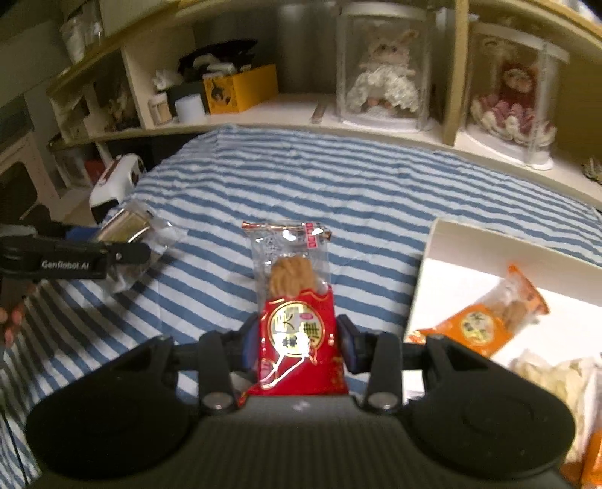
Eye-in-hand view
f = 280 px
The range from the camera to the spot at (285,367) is 11.9 cm.
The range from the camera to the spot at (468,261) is 23.1 cm.
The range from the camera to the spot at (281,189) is 32.4 cm.
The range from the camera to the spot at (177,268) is 26.3 cm.
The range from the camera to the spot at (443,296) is 22.3 cm.
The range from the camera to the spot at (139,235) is 19.6 cm.
